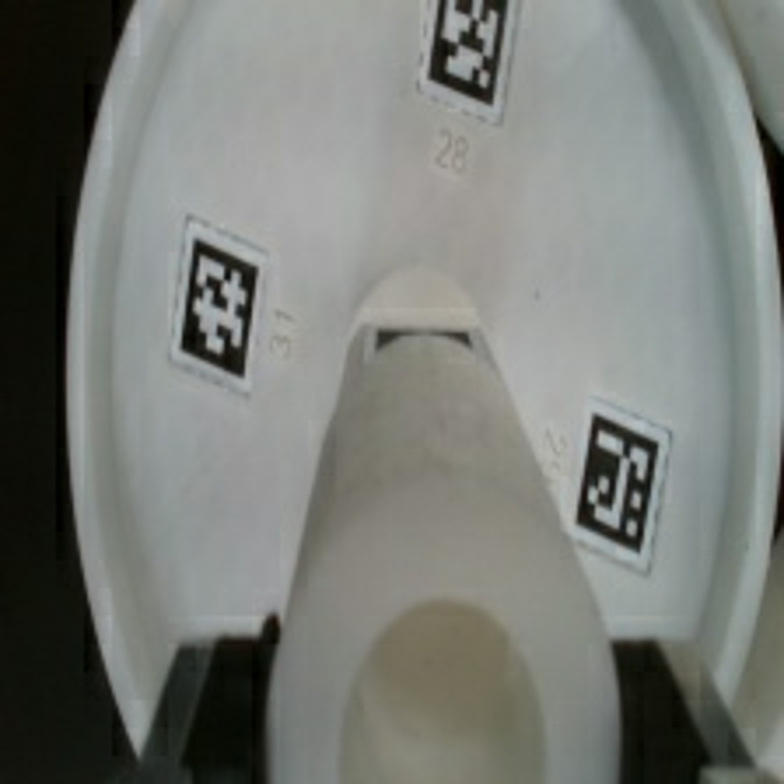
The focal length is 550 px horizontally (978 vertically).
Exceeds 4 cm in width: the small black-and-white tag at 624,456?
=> no
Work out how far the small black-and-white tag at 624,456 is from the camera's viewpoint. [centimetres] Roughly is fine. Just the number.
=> 16
